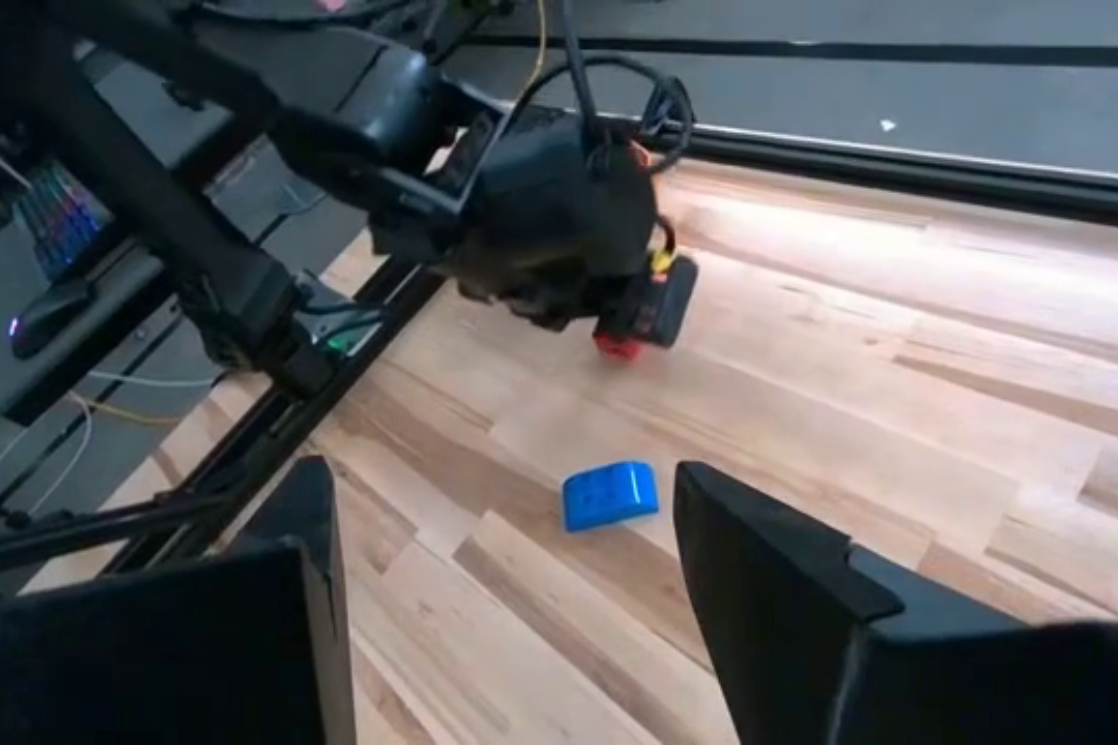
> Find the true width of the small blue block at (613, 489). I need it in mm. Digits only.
34
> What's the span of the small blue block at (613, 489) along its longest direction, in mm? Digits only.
61
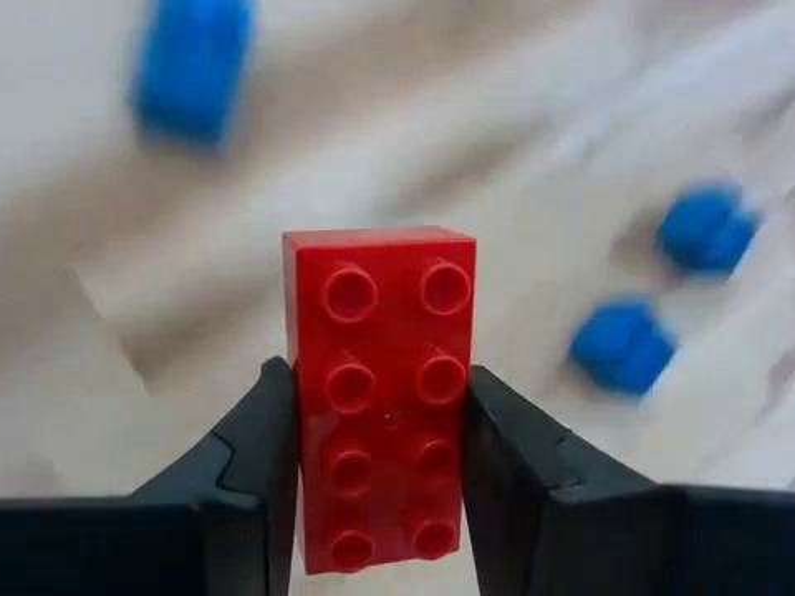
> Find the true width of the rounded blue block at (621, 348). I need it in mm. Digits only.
40
